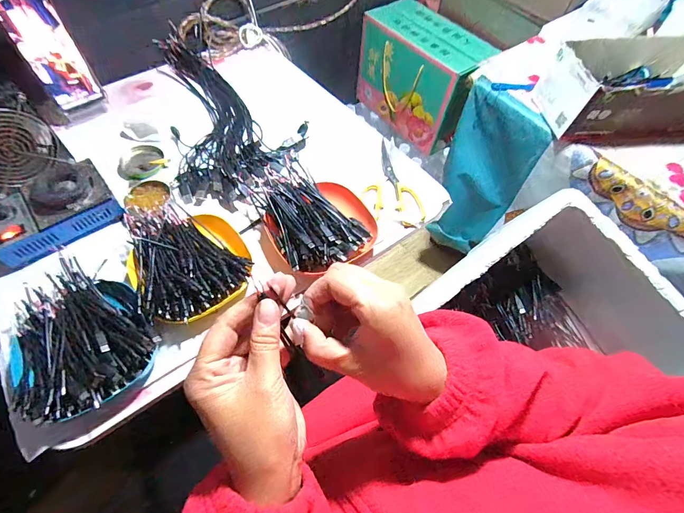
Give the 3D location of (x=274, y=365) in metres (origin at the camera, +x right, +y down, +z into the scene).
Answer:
(-0.046, 0.074, 0.229)

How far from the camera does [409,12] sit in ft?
2.968

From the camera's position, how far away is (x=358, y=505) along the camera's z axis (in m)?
0.264

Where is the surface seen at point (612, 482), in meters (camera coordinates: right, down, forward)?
(0.165, 0.138, 0.211)

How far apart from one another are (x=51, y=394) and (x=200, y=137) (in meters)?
0.422

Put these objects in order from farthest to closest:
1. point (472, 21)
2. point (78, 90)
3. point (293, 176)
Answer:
point (472, 21) > point (78, 90) > point (293, 176)

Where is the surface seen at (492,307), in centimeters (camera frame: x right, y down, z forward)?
(26.2, 9.1, 61.1)

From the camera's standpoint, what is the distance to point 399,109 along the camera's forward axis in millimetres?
984

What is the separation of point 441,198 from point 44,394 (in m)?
0.544

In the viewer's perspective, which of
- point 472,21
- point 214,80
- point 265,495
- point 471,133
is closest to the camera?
point 265,495

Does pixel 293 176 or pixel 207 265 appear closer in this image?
pixel 207 265

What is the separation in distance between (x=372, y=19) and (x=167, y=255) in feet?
2.721

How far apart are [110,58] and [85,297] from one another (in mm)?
491

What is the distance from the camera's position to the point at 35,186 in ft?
1.450

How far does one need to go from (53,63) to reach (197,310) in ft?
1.563

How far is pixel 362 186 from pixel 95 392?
1.403 feet

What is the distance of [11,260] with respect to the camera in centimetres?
42.0

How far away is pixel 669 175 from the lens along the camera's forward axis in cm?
55.8

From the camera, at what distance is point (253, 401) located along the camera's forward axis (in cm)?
21.2

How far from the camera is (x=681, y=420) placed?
223 millimetres

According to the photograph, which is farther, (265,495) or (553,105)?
(553,105)

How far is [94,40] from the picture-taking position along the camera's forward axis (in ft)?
1.973

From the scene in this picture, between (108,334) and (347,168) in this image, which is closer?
(108,334)
